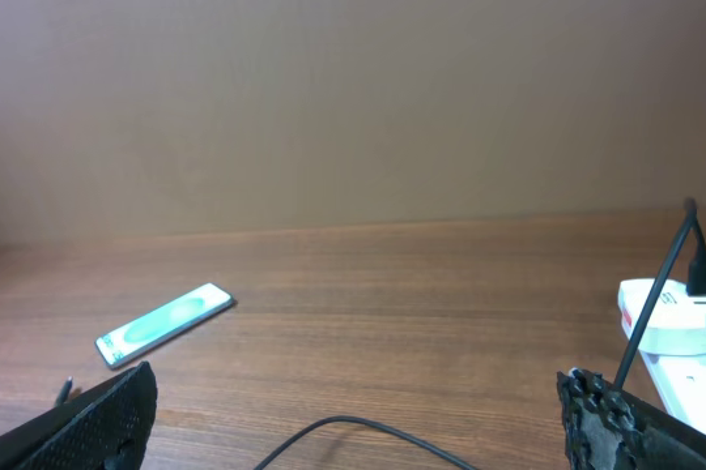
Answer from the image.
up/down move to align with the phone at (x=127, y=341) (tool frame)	Down 22.5 cm.
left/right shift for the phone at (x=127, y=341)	Left 25.5 cm.
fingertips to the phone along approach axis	29.4 cm.
